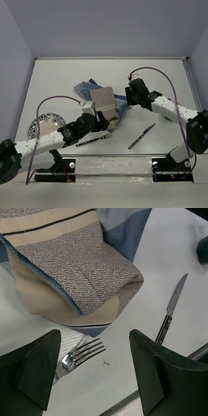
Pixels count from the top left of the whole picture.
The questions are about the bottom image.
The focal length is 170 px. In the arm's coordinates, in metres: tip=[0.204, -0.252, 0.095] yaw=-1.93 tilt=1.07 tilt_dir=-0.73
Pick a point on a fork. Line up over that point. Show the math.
Fork: pixel (76, 357)
Going straight down, the gripper lands at: (61, 331)
Gap right in the image ~ 0.021 m
Gap up in the image ~ -0.036 m
Image right, in the arm's axes = (cos(yaw), sin(yaw)) = (cos(-1.93), sin(-1.93)) = (-0.352, -0.936)
Image up, in the arm's axes = (-sin(yaw), cos(yaw)) = (0.936, -0.352)
Move = gap right * image right + gap up * image up = 0.021 * (-0.352, -0.936) + (-0.036) * (0.936, -0.352) = (-0.041, -0.007) m
Target = tip + move = (0.204, -0.252) + (-0.041, -0.007) = (0.163, -0.259) m
Length of the move = sqrt((-0.041)**2 + (-0.007)**2) = 0.042 m
Lined up before the move (within 0.02 m)? 0.042 >= 0.02, so no
